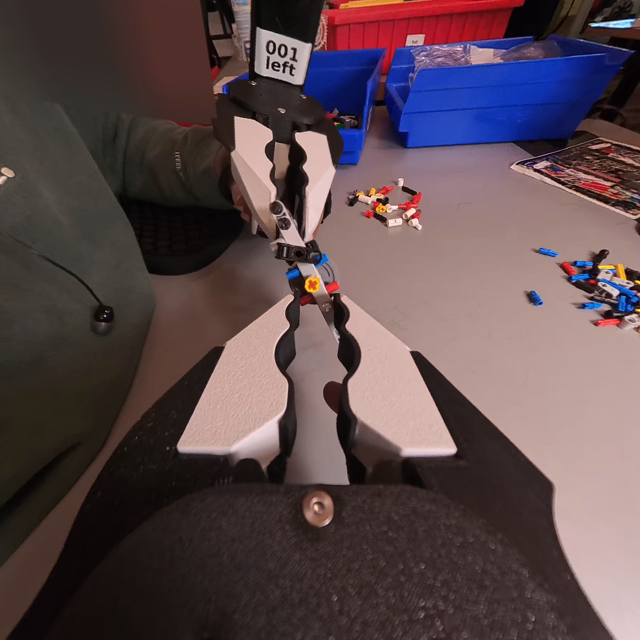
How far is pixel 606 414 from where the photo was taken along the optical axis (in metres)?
0.170

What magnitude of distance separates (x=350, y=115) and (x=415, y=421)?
0.698m

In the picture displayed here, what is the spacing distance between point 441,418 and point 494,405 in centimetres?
14.0

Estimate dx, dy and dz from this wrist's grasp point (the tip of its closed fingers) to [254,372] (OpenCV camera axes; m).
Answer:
(-0.021, 0.031, -0.068)

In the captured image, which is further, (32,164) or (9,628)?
(32,164)

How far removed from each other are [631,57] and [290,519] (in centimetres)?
241.5

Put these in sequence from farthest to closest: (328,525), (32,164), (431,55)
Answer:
(431,55)
(32,164)
(328,525)

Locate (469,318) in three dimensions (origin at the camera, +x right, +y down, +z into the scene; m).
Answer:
(0.125, -0.002, 0.225)

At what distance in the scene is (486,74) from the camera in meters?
0.370

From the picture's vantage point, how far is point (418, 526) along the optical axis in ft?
0.155

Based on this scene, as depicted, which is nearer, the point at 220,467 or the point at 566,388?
the point at 220,467

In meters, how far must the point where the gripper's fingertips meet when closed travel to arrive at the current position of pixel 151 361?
0.158

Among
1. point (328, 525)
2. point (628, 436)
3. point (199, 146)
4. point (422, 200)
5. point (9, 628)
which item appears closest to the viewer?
point (328, 525)

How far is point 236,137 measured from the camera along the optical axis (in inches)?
6.59

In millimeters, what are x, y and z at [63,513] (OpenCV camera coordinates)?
(-148, 111, 154)

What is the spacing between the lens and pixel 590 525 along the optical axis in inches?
5.40

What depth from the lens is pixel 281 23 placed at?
0.180m

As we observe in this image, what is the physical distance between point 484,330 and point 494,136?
0.409 meters

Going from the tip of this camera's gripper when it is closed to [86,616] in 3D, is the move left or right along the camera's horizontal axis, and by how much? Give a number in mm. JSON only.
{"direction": "left", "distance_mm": 33}

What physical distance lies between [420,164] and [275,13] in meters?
0.307

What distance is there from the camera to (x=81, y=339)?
187 mm

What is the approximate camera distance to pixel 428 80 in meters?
0.379

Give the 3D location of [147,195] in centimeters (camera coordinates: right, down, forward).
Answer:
(-21.4, -15.5, 33.3)

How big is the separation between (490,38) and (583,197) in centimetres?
56.4

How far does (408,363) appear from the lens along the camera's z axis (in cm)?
8.8

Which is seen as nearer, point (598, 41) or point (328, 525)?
point (328, 525)

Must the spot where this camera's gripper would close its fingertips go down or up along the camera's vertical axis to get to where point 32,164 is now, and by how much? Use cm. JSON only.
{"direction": "up", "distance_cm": 9.1}
